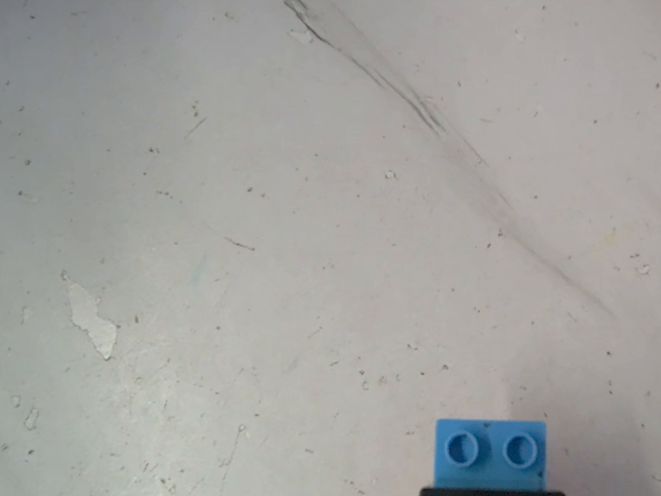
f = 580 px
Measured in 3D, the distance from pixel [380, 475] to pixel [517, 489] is 10.8 centimeters.
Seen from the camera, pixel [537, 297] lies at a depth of 21.9 centimeters.
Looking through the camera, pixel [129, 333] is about 25.5 centimeters away.
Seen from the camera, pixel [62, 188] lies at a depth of 28.4 centimeters.
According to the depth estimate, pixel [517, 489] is 11.2 centimeters from the camera.
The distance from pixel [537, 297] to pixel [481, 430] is 11.0 centimeters.
